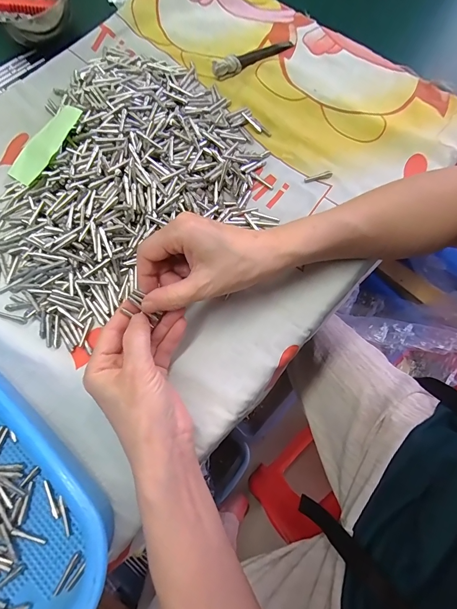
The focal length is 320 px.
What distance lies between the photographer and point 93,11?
441 mm

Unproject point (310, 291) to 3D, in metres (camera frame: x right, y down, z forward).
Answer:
(0.076, -0.012, 0.297)

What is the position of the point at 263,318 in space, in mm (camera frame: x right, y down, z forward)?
(32, 12, 290)

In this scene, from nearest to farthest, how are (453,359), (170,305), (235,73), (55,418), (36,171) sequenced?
(170,305) → (55,418) → (36,171) → (235,73) → (453,359)

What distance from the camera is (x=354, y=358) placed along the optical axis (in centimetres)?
50.0

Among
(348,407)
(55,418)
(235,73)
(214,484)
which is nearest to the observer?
(55,418)

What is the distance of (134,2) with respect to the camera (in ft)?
1.306

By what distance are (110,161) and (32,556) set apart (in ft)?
1.122

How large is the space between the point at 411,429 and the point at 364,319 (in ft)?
1.374

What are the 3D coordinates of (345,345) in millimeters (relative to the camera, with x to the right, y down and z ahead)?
(189, 66, 519)

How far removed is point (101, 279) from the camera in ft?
0.976

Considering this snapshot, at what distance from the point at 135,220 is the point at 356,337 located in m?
0.405

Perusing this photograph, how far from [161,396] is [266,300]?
12.9cm

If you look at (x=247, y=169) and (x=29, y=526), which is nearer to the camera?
(x=29, y=526)

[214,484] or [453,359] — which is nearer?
[453,359]

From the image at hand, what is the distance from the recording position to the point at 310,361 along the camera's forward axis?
534 mm

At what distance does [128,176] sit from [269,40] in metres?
0.261

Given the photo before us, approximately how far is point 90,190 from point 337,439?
18.19 inches

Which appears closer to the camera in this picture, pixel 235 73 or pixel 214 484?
pixel 235 73

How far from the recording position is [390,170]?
1.095 ft

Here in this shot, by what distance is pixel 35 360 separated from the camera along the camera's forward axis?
0.286 m

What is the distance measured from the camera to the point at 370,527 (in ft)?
1.169

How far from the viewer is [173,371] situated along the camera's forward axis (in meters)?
0.279
